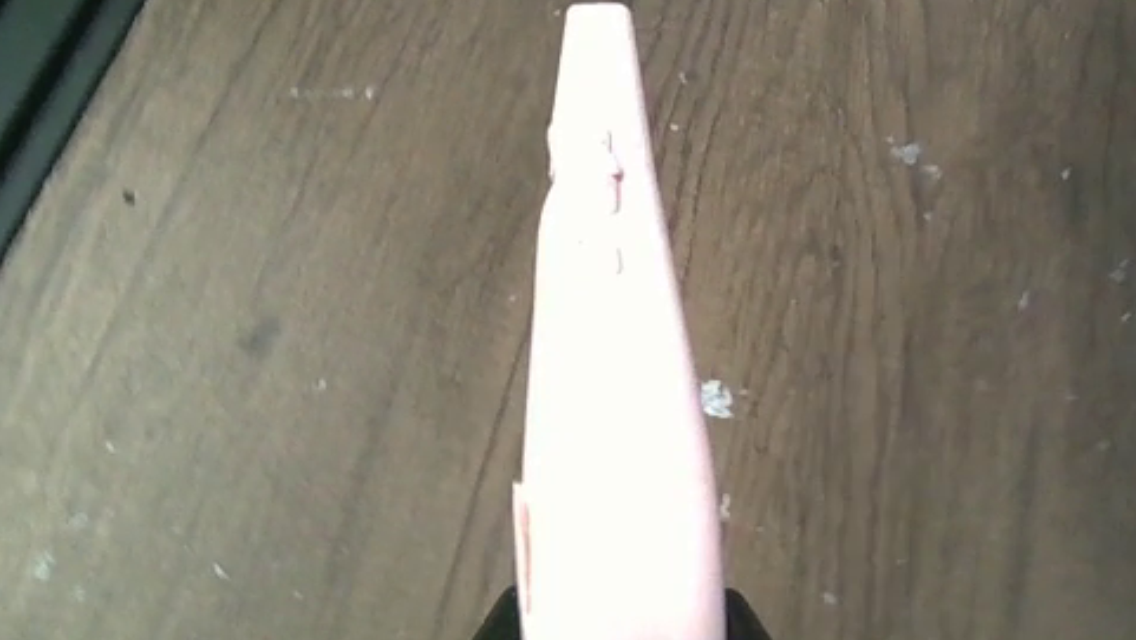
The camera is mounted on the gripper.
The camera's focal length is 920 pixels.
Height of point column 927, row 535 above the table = 0.0 cm
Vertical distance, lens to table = 33.6 cm
